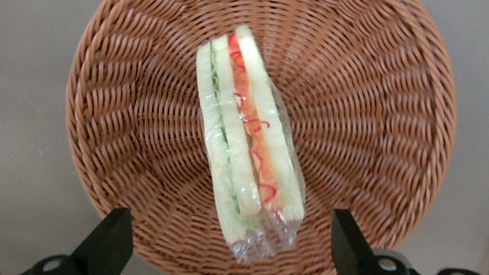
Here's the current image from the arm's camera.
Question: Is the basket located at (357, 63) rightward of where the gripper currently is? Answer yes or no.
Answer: Yes

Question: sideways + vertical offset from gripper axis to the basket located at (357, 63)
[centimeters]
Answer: Right by 9 cm, up by 7 cm

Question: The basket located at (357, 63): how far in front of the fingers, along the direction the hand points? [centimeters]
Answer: Approx. 13 cm

